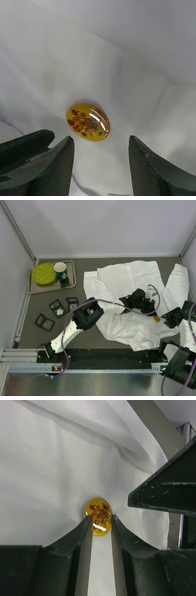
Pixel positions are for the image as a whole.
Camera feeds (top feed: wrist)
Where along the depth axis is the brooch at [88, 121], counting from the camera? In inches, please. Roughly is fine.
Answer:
7 inches
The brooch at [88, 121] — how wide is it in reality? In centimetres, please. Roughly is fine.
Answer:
4 centimetres
